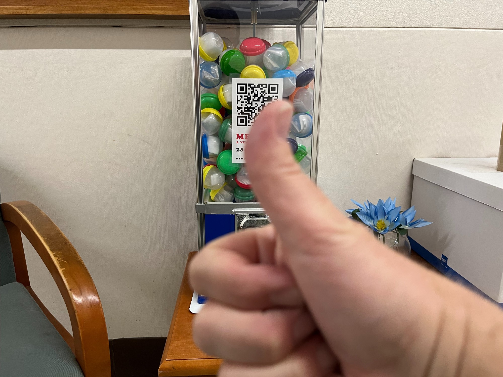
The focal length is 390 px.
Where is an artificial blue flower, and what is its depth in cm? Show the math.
Location: (378, 215)
Edge pixels: (347, 209), (396, 218)
Span in pixels = √((396 - 347)² + (218 - 209)²) = 50 px
Real span ≈ 8.6 cm
Depth = focal length · real span / span in pixels = 390 · 8.6 / 50 = 67.1 cm
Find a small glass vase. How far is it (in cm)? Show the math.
Location: (395, 241)
Edge pixels: (376, 233), (410, 248)
Span in pixels = √((410 - 376)² + (248 - 233)²) = 37 px
Real span ≈ 6.6 cm
Depth = focal length · real span / span in pixels = 390 · 6.6 / 37 = 69.6 cm
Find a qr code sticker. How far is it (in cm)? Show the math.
Location: (250, 107)
Edge pixels: (233, 161), (262, 78)
Span in pixels = √((262 - 233)² + (161 - 78)²) = 88 px
Real span ≈ 13.5 cm
Depth = focal length · real span / span in pixels = 390 · 13.5 / 88 = 59.8 cm
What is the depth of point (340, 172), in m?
0.819
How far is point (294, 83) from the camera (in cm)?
59.2
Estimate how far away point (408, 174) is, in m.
0.816
